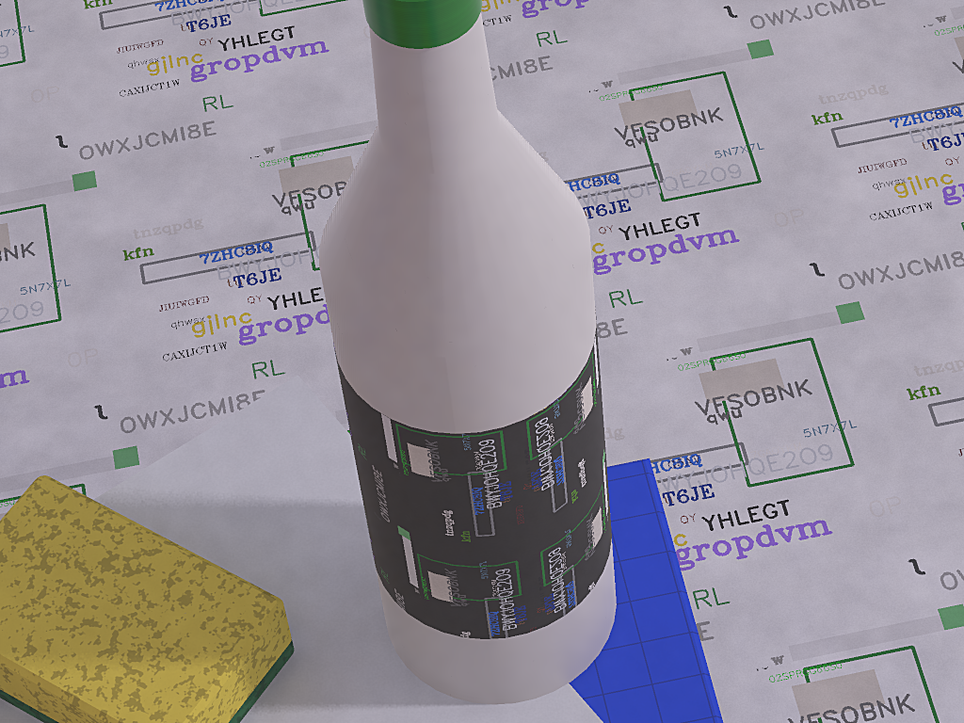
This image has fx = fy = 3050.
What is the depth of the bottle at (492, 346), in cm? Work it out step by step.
True size ≈ 7.4 cm
Endpoints: (336, 359), (596, 339)
Size in pixels = √((596 - 336)² + (359 - 339)²) = 261 px
Depth = focal length × true size / size in pixels = 3050 × 7.4 / 261 = 86.5 cm
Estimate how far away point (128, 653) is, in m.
0.962
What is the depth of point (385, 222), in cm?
81.4
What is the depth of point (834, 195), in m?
1.932
